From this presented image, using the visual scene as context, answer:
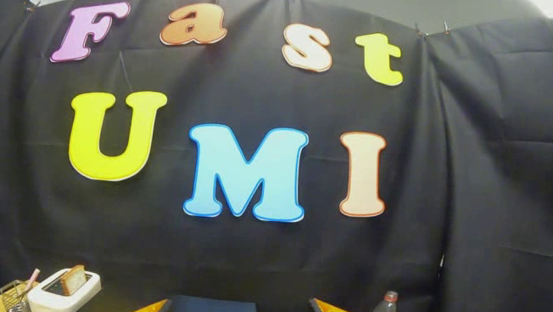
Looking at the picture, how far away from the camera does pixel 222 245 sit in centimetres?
74.0

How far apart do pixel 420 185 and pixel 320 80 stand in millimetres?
544

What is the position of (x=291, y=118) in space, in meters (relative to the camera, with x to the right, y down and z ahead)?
(0.047, -0.134, 0.843)

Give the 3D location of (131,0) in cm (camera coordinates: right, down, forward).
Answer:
(-53.1, -73.9, 79.0)

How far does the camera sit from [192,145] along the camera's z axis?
76.7cm

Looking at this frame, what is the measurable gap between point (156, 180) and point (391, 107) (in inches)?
33.64

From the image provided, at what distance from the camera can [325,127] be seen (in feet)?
2.84

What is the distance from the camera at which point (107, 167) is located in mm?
688

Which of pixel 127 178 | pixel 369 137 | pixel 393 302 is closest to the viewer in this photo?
pixel 393 302

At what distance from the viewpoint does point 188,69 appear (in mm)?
795

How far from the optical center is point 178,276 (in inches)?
27.12

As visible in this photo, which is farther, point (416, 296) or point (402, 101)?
point (402, 101)

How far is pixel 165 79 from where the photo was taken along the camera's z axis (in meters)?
0.77

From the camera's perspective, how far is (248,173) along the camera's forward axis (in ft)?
2.58

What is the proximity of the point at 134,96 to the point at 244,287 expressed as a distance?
754 mm

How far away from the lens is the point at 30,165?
616 millimetres

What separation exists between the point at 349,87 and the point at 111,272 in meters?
1.04

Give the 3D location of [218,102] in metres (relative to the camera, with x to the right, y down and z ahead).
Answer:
(-0.171, -0.188, 0.800)

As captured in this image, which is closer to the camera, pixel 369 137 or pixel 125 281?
pixel 125 281

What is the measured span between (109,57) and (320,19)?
0.78 meters

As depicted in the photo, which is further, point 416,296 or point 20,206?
point 416,296

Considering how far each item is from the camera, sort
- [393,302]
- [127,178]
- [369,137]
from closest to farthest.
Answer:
[393,302], [127,178], [369,137]

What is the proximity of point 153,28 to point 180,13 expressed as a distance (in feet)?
0.38
